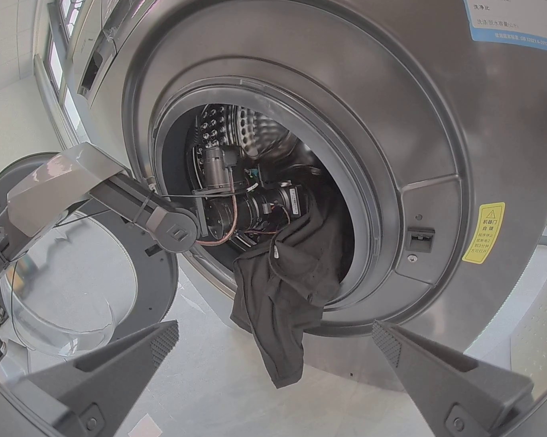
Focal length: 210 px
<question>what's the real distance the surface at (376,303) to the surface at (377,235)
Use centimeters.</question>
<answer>Measured in 3D, the distance from the surface at (376,303) to the surface at (377,235) is 10.5 centimeters.</answer>
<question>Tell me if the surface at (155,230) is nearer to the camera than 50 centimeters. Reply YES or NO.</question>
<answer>YES.</answer>
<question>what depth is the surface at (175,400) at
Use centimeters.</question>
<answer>The surface at (175,400) is at a depth of 44.6 centimeters.</answer>
